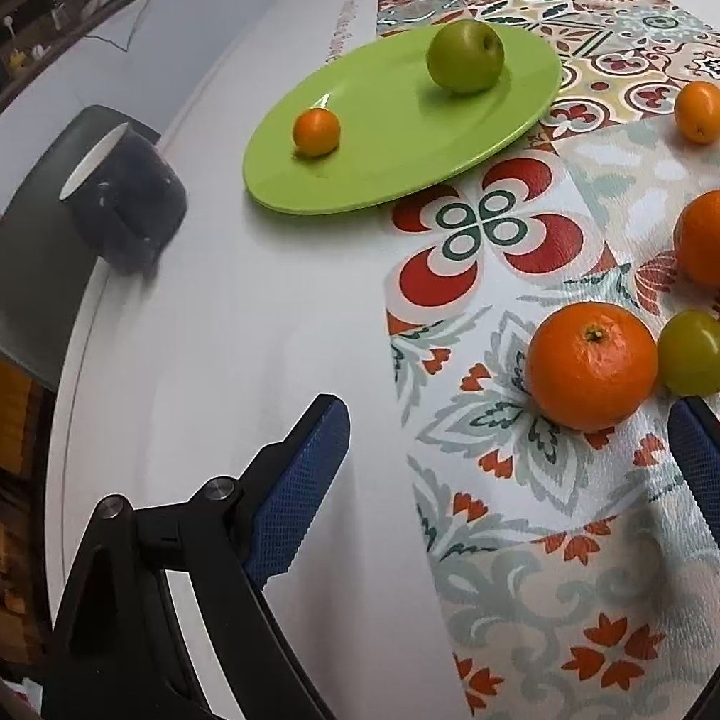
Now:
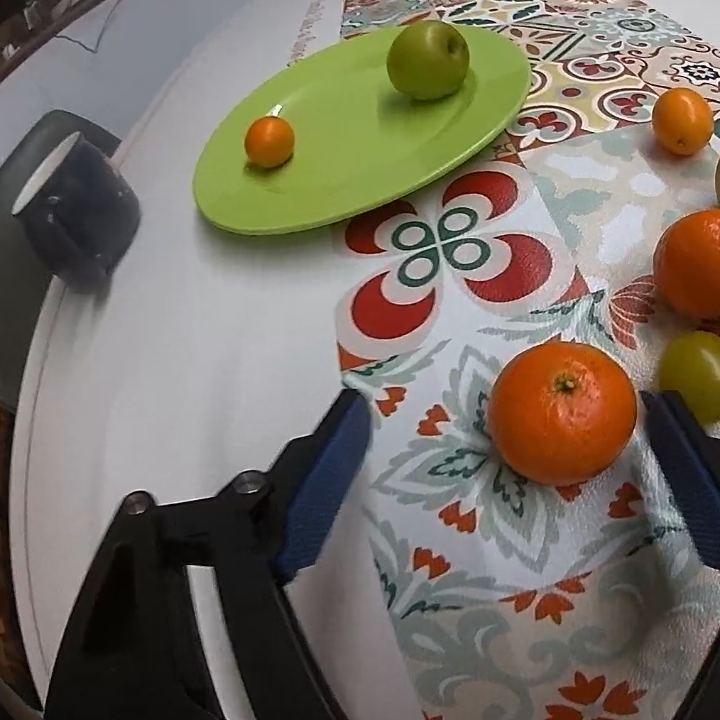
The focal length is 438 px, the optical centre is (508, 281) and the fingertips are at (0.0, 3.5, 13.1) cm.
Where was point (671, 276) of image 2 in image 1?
[689, 250]
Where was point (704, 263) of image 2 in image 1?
[719, 236]
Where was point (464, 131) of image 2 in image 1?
[501, 122]
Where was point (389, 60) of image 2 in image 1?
[429, 57]
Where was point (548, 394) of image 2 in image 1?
[579, 342]
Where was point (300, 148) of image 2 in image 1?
[345, 138]
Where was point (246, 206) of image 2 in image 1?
[296, 190]
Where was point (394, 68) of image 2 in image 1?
[434, 64]
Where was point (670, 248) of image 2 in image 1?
[688, 224]
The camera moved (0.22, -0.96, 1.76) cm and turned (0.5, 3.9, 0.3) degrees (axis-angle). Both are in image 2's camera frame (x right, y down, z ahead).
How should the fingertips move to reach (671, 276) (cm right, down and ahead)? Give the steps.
In image 1: (689, 250)
Lens distortion: too large to triangulate
Depth by eye ≈ 13.4 cm
Right of the camera ≈ 5.2 cm
Down from the camera ≈ -0.2 cm
Offset = (right, down, depth) − fingertips = (5.2, -0.2, 13.4) − (0.0, 3.5, 13.1) = (5.2, -3.7, 0.3) cm
Between the fingers? no
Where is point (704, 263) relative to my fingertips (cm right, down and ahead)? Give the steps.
In image 1: (719, 236)
Lens distortion: too large to triangulate
Depth by eye ≈ 12.6 cm
Right of the camera ≈ 6.1 cm
Down from the camera ≈ -0.6 cm
Offset = (right, down, depth) − fingertips = (6.1, -0.6, 12.6) − (0.0, 3.5, 13.1) = (6.1, -4.1, -0.5) cm
Between the fingers? no
